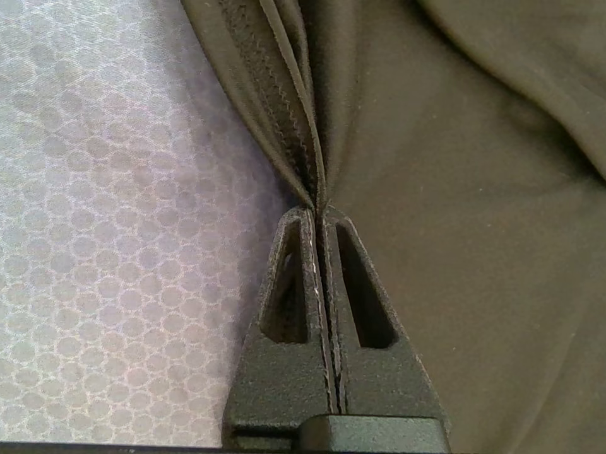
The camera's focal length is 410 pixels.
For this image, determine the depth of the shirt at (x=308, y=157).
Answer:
126 mm
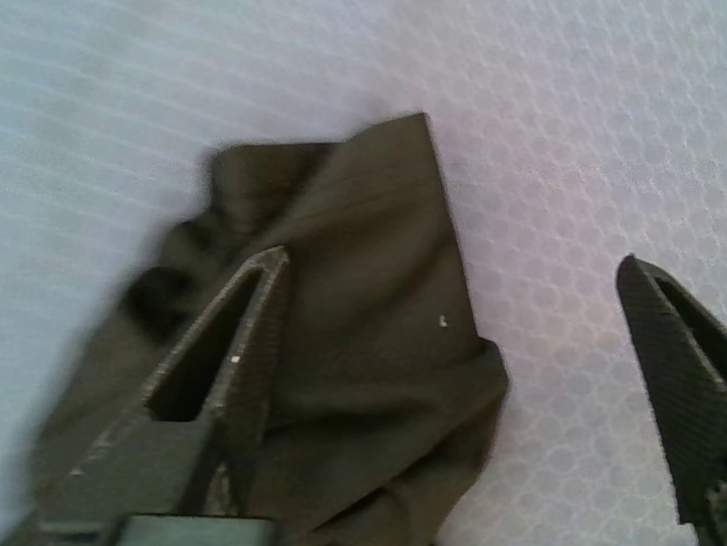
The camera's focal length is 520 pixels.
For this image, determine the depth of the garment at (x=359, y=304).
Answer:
97 mm
